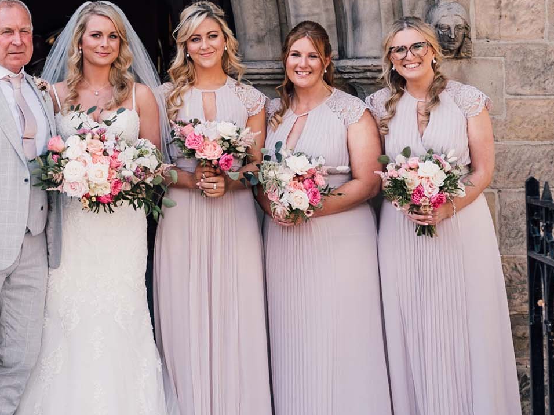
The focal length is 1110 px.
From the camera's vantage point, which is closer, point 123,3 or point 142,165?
point 142,165

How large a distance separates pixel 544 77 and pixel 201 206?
1897 mm

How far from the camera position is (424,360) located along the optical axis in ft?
16.0

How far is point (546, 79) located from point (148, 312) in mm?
2304

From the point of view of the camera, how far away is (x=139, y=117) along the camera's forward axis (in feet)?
15.7

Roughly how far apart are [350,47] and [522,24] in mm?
826

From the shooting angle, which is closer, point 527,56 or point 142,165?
point 142,165

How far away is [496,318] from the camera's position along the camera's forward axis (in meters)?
4.93

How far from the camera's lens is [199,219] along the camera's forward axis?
193 inches

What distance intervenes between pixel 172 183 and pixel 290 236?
63 centimetres

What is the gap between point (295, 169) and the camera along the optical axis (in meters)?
4.60

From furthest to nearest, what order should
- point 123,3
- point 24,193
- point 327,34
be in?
1. point 123,3
2. point 327,34
3. point 24,193

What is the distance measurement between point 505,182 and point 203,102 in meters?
1.64

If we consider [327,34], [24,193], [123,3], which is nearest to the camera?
[24,193]

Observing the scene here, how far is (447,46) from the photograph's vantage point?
5446mm

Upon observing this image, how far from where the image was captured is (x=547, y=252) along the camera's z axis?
9.95 ft

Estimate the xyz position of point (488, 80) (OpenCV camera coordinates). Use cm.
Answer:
(101, -62, 562)

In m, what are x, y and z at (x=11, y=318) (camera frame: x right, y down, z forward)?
(-1.10, 0.46, 4.50)

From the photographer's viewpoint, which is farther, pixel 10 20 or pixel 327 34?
pixel 327 34

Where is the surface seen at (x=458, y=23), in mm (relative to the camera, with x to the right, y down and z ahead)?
(836, -866, 5397)

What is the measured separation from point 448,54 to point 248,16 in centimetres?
104

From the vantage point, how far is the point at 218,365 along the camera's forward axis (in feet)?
16.1

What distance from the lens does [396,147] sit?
491cm
